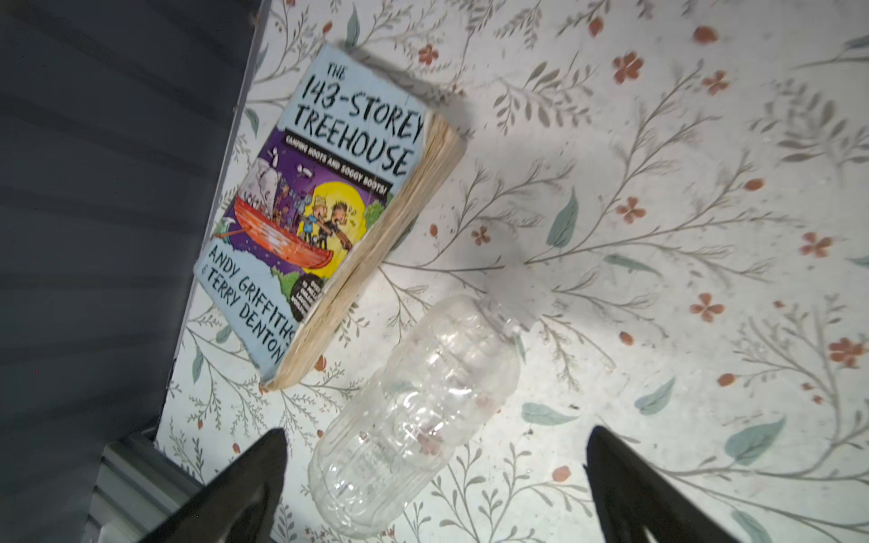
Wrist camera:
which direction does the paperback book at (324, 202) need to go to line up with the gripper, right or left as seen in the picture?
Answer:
right
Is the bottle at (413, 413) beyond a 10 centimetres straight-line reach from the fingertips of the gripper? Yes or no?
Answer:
no
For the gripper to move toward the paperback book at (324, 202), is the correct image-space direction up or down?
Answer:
up
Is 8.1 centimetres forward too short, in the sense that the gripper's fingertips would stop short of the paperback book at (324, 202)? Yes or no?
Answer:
yes
